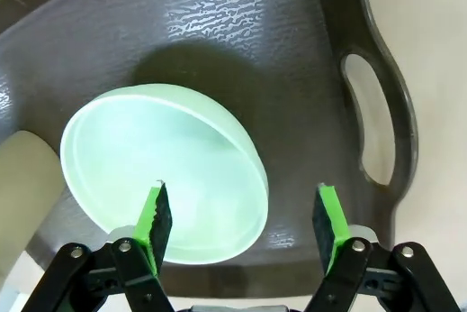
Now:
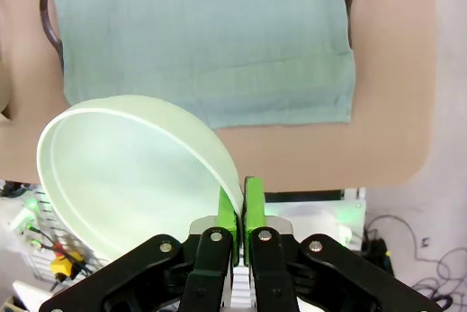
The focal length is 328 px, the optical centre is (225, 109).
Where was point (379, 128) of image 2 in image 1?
hidden
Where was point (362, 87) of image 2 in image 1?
hidden
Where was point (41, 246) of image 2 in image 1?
out of view
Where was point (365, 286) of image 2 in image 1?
on the gripper
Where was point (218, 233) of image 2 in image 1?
on the gripper
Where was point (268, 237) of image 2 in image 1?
on the gripper
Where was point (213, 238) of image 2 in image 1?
on the gripper
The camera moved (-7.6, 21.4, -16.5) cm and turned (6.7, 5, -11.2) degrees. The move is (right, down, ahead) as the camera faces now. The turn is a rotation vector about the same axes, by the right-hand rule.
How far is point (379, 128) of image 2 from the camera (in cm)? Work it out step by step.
Match in image 1: hidden, so can't triangulate
Depth ≈ 39.3 cm
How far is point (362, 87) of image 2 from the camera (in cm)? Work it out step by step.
Match in image 1: hidden, so can't triangulate
Depth ≈ 38.3 cm
